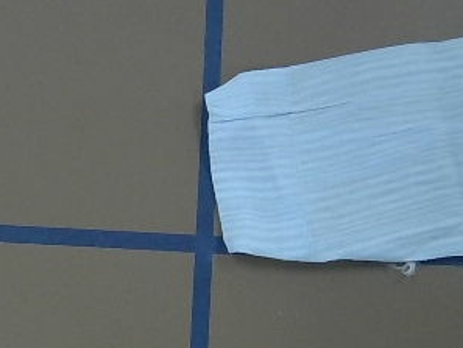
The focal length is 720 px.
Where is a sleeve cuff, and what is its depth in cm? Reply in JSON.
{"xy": [427, 145], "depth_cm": 40.4}
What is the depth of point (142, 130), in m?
0.41
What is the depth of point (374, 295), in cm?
39.9
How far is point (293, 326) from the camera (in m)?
0.40
